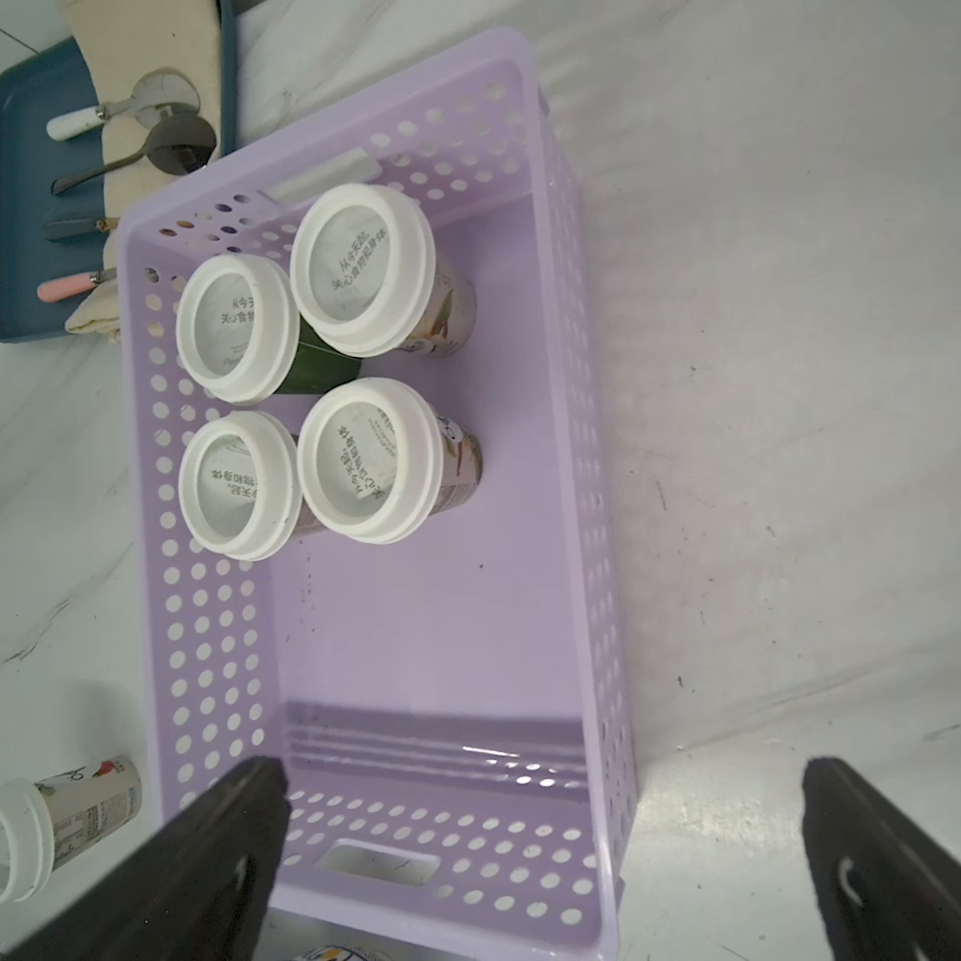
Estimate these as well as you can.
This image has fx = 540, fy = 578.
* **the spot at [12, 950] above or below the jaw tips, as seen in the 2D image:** below
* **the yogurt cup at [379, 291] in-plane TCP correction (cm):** 7.1 left, then 5.2 up
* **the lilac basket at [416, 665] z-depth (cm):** 31.8
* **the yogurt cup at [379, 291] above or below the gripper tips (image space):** above
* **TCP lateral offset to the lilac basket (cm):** 7.6 left
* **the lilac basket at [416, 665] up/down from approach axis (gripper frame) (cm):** 14.6 down
